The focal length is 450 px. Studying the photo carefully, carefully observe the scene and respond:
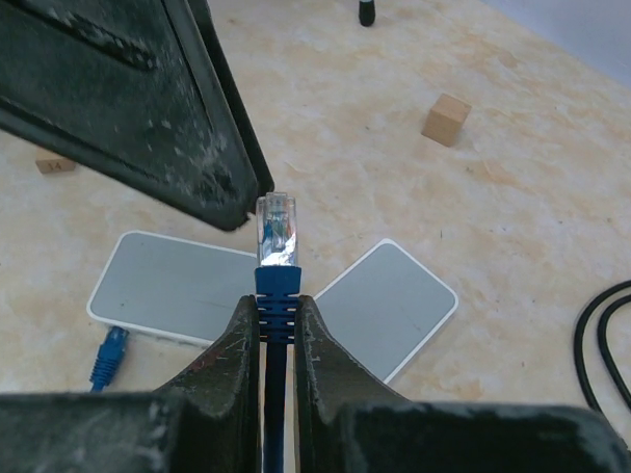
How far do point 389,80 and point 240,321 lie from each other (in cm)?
41.9

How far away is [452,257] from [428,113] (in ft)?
0.557

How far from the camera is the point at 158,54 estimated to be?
87mm

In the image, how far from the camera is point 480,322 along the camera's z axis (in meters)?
0.324

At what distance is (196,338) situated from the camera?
27.0cm

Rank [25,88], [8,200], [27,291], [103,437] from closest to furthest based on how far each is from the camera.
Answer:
[103,437]
[25,88]
[27,291]
[8,200]

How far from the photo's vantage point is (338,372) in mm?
86

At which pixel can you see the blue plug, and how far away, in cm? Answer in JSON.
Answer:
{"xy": [274, 231], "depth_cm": 12.5}

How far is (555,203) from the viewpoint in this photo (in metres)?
0.405

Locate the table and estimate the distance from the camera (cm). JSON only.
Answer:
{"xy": [529, 199], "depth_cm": 40.3}

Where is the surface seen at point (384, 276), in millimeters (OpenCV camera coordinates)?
(47, 27, 311)

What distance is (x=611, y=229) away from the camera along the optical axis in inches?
15.53

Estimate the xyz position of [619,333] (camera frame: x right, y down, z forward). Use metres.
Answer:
(0.222, 0.071, 0.335)

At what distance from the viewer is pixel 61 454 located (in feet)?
0.099

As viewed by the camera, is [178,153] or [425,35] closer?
[178,153]

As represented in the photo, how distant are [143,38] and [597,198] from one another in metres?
0.437

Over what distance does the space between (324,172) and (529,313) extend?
7.65 inches

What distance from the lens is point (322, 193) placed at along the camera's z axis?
375 mm
